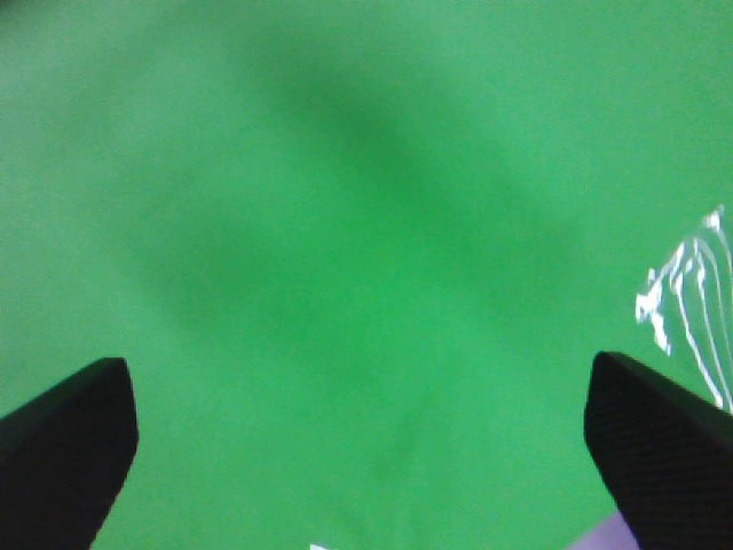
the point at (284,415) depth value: 25.1 centimetres
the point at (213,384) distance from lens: 24.9 centimetres
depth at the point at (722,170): 24.7 centimetres
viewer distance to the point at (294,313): 24.6 centimetres
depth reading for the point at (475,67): 23.9 centimetres
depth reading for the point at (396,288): 24.6 centimetres
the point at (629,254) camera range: 24.9 centimetres
